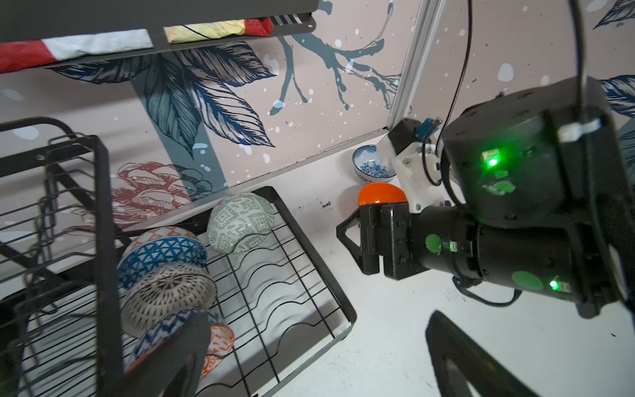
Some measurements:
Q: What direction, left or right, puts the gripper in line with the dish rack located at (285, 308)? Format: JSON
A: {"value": "left"}
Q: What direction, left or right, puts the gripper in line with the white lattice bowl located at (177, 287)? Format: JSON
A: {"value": "left"}
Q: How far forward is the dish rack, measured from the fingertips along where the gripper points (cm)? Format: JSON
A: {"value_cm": 19}
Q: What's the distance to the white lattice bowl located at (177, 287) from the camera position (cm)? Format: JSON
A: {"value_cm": 30}
